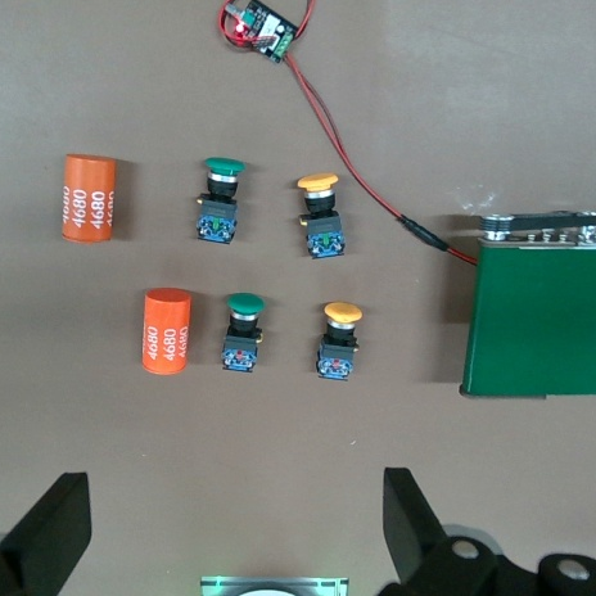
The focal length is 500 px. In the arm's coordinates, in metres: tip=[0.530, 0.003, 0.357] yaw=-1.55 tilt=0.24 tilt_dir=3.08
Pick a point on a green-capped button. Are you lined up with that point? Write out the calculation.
Green-capped button: at (225, 166)
Where the gripper would land: (268, 237)
Gap right in the picture ≈ -0.036 m
Gap up in the picture ≈ 0.075 m
Picture right, in the arm's axes = (cos(yaw), sin(yaw)) = (cos(-1.55), sin(-1.55)) = (0.021, -1.000)
Picture up, in the arm's axes = (-sin(yaw), cos(yaw)) = (1.000, 0.021)
Move = gap right × picture right + gap up × picture up = -0.036 × (0.021, -1.000) + 0.075 × (1.000, 0.021) = (0.074, 0.038) m
Goal = tip + move = (0.530, 0.003) + (0.074, 0.038) = (0.604, 0.041) m
Distance to move = √(0.074² + 0.038²) = 0.083 m
Lined up (within 0.02 m)? 0.083 ≥ 0.02, so no
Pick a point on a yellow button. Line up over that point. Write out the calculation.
Yellow button: at (323, 181)
Where the gripper would land: (268, 237)
Gap right in the picture ≈ 0.053 m
Gap up in the picture ≈ 0.059 m
Picture right, in the arm's axes = (cos(yaw), sin(yaw)) = (cos(-1.55), sin(-1.55)) = (0.021, -1.000)
Picture up, in the arm's axes = (-sin(yaw), cos(yaw)) = (1.000, 0.021)
Move = gap right × picture right + gap up × picture up = 0.053 × (0.021, -1.000) + 0.059 × (1.000, 0.021) = (0.060, -0.052) m
Goal = tip + move = (0.530, 0.003) + (0.060, -0.052) = (0.590, -0.049) m
Distance to move = √(0.060² + (-0.052)²) = 0.079 m
Already lined up (within 0.02 m)? 0.079 ≥ 0.02, so no
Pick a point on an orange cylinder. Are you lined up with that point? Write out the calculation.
Orange cylinder: at (89, 172)
Where the gripper would land: (268, 237)
Gap right in the picture ≈ -0.162 m
Gap up in the picture ≈ 0.072 m
Picture right, in the arm's axes = (cos(yaw), sin(yaw)) = (cos(-1.55), sin(-1.55)) = (0.021, -1.000)
Picture up, in the arm's axes = (-sin(yaw), cos(yaw)) = (1.000, 0.021)
Move = gap right × picture right + gap up × picture up = -0.162 × (0.021, -1.000) + 0.072 × (1.000, 0.021) = (0.069, 0.164) m
Goal = tip + move = (0.530, 0.003) + (0.069, 0.164) = (0.599, 0.167) m
Distance to move = √(0.069² + 0.164²) = 0.178 m
Lined up (within 0.02 m)? 0.178 ≥ 0.02, so no
